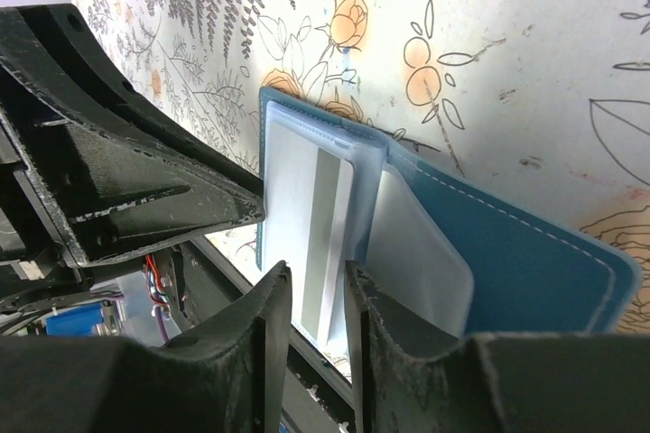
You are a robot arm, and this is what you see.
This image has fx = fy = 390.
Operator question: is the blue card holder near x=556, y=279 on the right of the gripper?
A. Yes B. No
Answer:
A.
